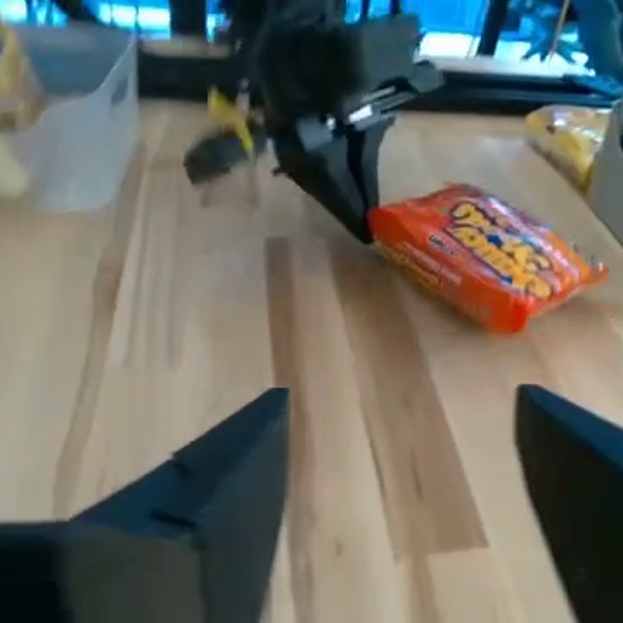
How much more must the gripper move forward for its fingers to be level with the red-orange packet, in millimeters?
238 mm

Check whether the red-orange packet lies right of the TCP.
Yes

